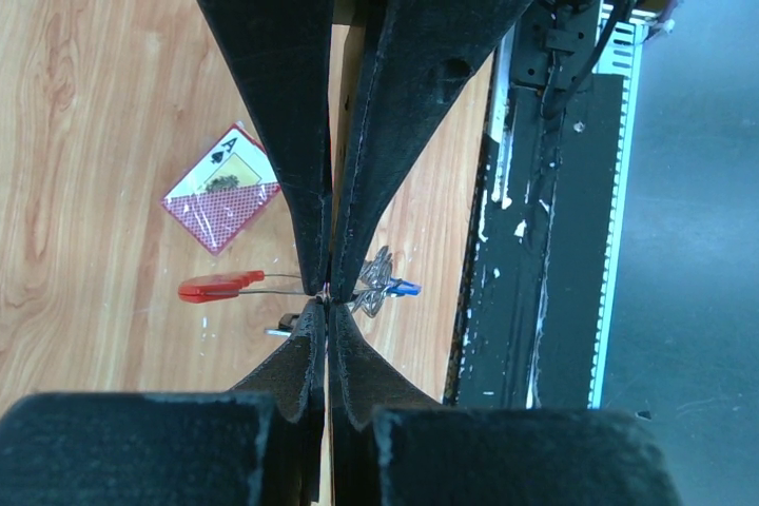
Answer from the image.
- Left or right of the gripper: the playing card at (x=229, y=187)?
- Left.
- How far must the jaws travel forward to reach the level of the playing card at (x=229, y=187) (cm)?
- About 19.4 cm.
